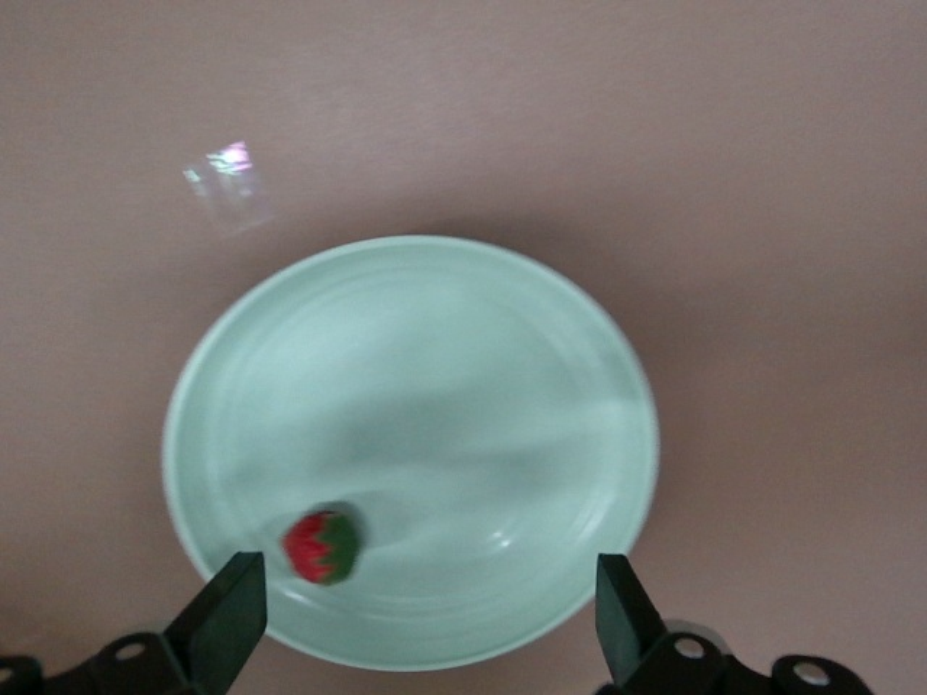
(1) Which way, right or left, should the strawberry at <320, 543> be pushed, as seen from the camera, to bring it to the middle of the picture?
Solution: right
(2) If the gripper pulled the strawberry at <320, 543> sideways toward itself, which way would the strawberry at <320, 543> slide, right or left, from the camera's view?
Solution: right
